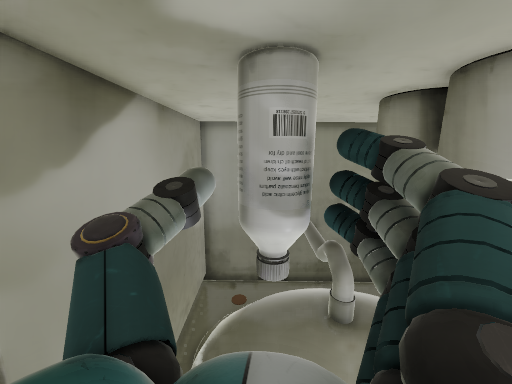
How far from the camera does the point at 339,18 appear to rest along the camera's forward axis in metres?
0.128

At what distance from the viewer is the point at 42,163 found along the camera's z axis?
0.173 meters

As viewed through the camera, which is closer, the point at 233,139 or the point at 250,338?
the point at 250,338

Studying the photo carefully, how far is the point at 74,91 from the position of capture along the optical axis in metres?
0.203

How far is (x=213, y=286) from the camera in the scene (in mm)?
697

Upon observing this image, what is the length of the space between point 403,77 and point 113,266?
300 mm

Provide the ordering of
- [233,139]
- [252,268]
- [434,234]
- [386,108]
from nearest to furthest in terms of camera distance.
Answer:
1. [434,234]
2. [386,108]
3. [233,139]
4. [252,268]

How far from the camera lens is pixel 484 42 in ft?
0.510

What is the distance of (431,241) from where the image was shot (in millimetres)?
75

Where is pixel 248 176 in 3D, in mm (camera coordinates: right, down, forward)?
(-6, -13, 187)

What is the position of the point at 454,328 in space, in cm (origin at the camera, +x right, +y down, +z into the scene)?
(4.3, 3.0, 4.8)

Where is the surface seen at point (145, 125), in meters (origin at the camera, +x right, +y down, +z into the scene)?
(-0.165, -0.099, 0.330)

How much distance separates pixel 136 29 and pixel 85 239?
13.2cm

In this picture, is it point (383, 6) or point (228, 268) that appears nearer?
point (383, 6)

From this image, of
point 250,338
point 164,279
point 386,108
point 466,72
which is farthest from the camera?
point 164,279

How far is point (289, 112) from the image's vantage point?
6.62 inches

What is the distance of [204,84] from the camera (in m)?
0.264

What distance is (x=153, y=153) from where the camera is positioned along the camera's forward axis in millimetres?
356

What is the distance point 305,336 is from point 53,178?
1.267 ft

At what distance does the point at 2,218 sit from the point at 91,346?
0.138 meters

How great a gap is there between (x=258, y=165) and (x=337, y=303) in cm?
31.3

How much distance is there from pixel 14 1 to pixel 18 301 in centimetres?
18.7
